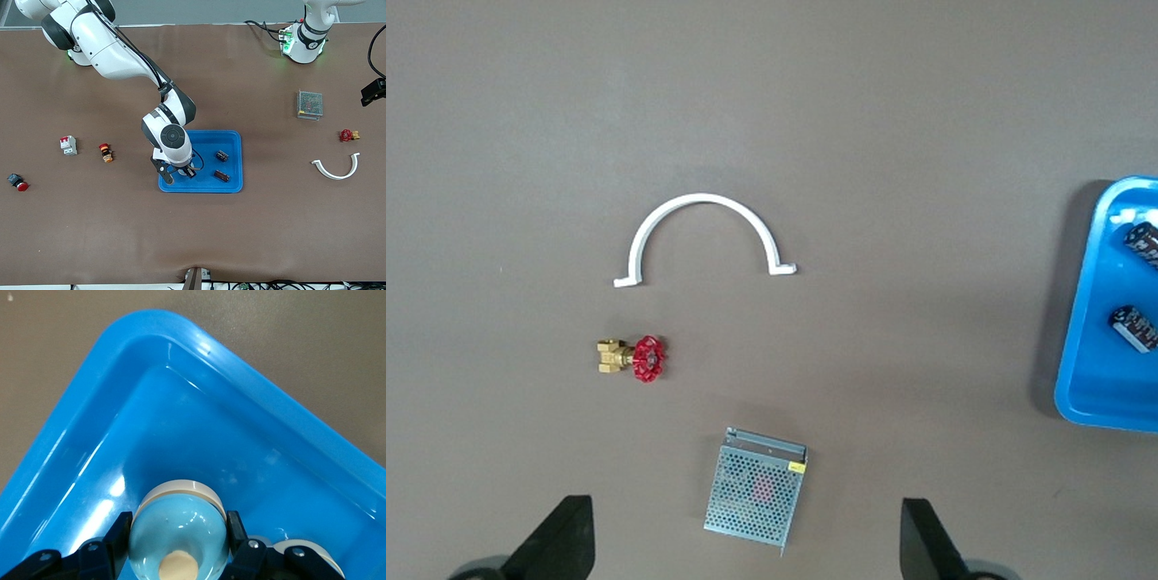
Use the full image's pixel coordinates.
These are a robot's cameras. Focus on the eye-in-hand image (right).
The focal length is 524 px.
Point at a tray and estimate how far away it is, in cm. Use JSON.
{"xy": [1097, 391], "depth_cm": 58.6}
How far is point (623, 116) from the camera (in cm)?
55.6
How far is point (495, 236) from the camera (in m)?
0.589
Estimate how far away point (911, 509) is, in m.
0.143
